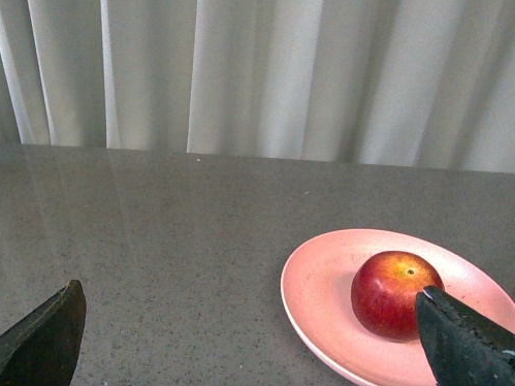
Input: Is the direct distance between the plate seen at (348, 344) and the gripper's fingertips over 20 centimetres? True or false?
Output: true
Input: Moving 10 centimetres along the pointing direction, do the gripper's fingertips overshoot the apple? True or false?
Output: false
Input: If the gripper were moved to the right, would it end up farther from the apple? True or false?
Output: false
